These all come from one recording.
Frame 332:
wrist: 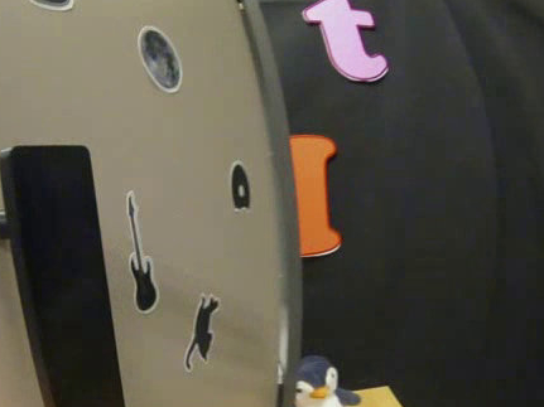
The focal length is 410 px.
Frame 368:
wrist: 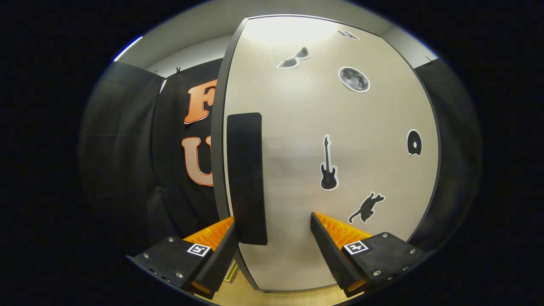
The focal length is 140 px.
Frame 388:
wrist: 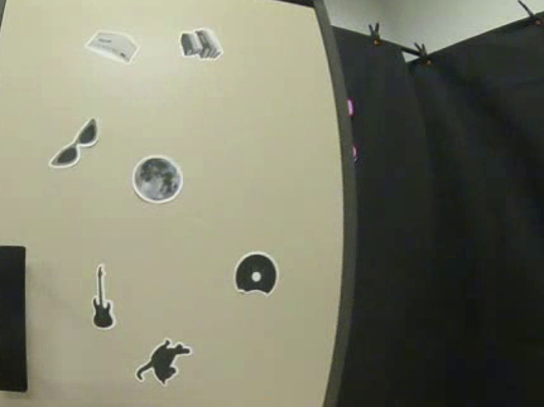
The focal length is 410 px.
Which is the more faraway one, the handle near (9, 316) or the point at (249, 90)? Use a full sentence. Given the handle near (9, 316) and the point at (249, 90), the farther one from the lens is the point at (249, 90).
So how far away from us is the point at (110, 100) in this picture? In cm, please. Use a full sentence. From the lens, the point at (110, 100) is about 31.9 cm away.
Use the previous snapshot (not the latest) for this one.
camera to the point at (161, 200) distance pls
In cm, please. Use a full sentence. The distance from the camera to the point at (161, 200) is 65.5 cm.
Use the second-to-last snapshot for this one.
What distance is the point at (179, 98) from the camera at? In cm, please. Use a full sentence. From the lens, the point at (179, 98) is about 66.2 cm away.
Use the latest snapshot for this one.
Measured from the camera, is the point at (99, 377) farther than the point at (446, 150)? no
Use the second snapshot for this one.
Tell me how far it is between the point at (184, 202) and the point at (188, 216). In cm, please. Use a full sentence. A straight line from the point at (184, 202) to the point at (188, 216) would be 12.2 cm long.
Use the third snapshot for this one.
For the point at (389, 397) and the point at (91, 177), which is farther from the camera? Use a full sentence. Of the point at (389, 397) and the point at (91, 177), the one sitting further away is the point at (389, 397).
